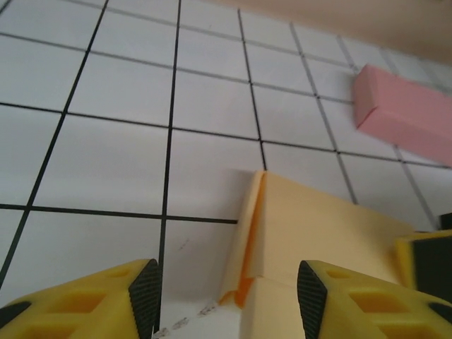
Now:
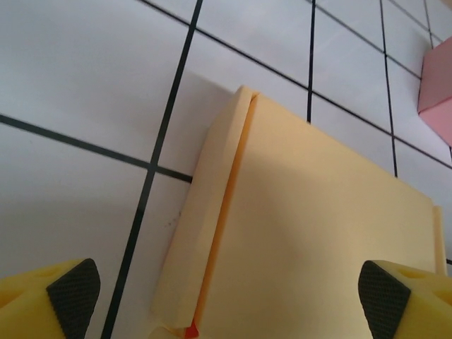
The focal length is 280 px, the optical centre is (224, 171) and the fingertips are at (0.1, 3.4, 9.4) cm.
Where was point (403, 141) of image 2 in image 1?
[348, 153]
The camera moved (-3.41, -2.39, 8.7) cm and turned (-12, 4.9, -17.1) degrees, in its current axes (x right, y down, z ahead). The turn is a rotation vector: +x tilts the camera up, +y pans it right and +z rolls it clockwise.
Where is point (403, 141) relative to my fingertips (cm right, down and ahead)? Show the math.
Same point in image 1: (348, 153)
Lens distortion: small
With the camera's turn undone = (348, 153) rotated by (12, -4.9, 17.1) degrees = (331, 129)
Parallax in x = 331 - 403 = -72 px
Pixels from centre = 331 - 224 = 107 px
Depth = (focal length × move right - pixels from centre × move ahead) / parallax = (280 × (-3.41) - 107 × 8.7) / (-72) = (-954.8 - 930.9) / (-72) = -1885.7 / (-72) = 26.2 cm
Right of the camera ≈ 16.9 cm
Down from the camera ≈ -2.8 cm
Offset = (right, down, depth) - fingertips = (16.9, -2.8, 26.2) - (0.1, 3.4, 9.4) = (16.8, -6.2, 16.8) cm
Would closing now pinch that exact spot? no
